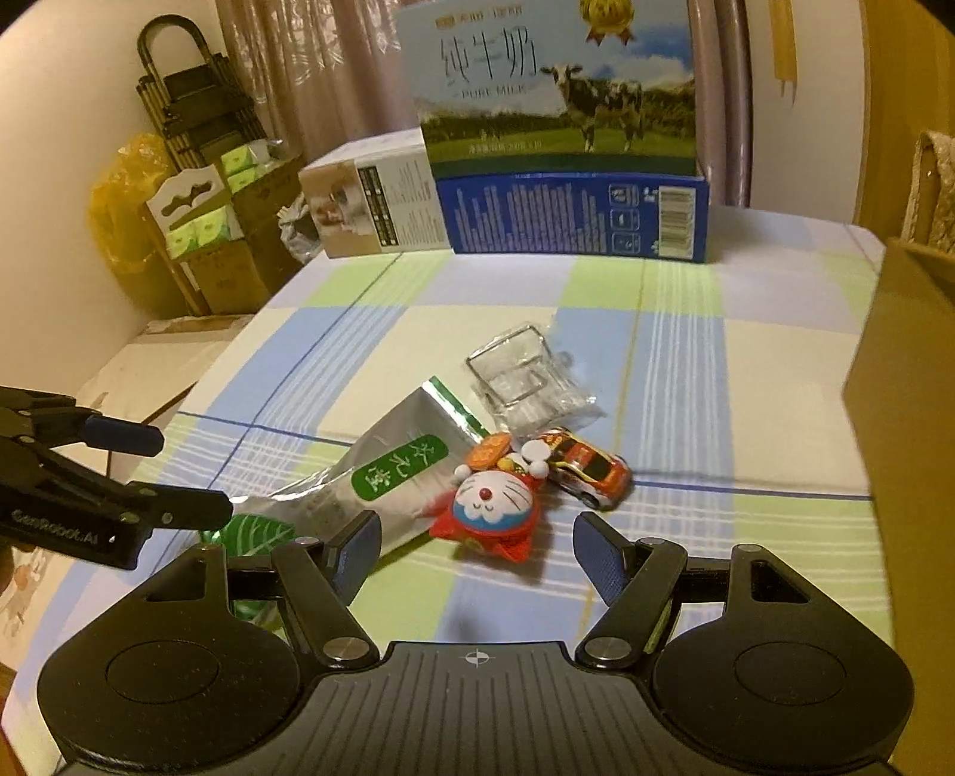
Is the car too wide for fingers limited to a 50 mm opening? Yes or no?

No

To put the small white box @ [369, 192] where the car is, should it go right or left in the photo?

Right

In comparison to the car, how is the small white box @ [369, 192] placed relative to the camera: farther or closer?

Farther

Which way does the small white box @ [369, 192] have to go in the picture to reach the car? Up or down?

Down

